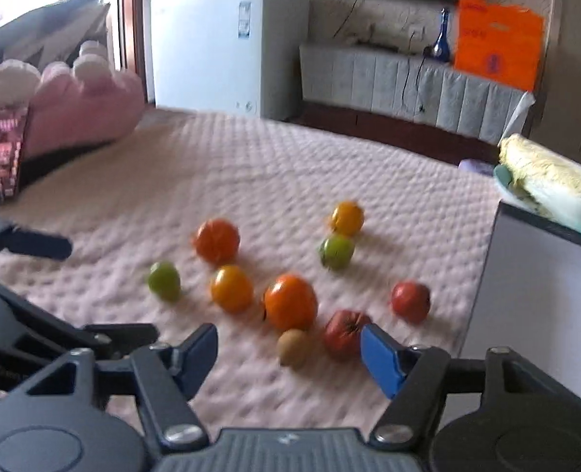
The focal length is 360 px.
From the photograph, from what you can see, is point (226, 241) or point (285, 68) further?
point (285, 68)

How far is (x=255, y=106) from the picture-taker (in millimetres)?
1843

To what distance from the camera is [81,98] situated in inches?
17.78

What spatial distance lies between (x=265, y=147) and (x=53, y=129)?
0.33 meters

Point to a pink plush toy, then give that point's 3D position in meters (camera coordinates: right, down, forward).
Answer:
(57,105), at (-0.355, -0.201, 0.437)

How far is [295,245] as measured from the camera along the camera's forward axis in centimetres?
33.3

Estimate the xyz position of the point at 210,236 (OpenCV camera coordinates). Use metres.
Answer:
(-0.067, 0.000, 0.296)

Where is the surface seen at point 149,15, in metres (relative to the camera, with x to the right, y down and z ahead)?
(-0.930, -1.470, 1.925)

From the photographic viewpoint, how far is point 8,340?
3.59 inches

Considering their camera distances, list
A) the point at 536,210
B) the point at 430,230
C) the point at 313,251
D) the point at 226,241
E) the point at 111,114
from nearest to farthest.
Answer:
the point at 226,241, the point at 313,251, the point at 430,230, the point at 536,210, the point at 111,114

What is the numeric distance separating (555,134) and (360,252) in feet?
6.63

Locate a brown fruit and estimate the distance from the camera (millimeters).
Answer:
(294,347), 216 millimeters

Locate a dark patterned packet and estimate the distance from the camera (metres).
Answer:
[1, 158], 0.381 metres

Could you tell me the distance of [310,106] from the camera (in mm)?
1955

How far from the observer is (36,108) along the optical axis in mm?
425

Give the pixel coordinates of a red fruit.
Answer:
(345, 332)

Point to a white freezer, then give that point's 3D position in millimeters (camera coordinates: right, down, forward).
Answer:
(207, 42), at (-458, -1075, 1749)

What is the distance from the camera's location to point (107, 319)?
0.24m

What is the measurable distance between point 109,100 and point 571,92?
7.069 feet

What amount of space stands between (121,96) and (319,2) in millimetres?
1982

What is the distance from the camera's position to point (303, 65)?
5.980 feet
